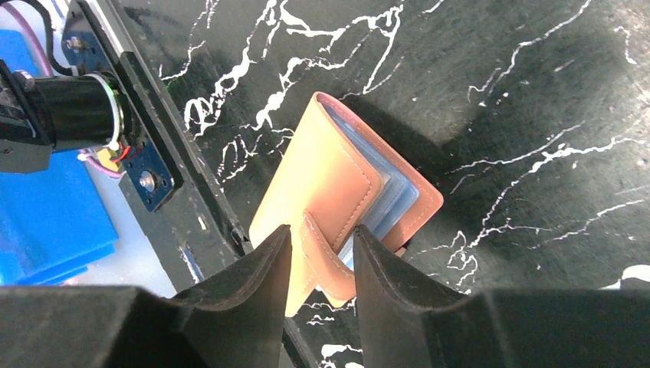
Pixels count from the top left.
Input: How far does the card holder seen at [326, 187] sit to either side of the jaws? [millimetres]
Output: 2 millimetres right
Input: What is the depth gap between the gripper fingertips and the card holder seen at [326, 187], along the approach direction only? [millimetres]
Output: 15 millimetres
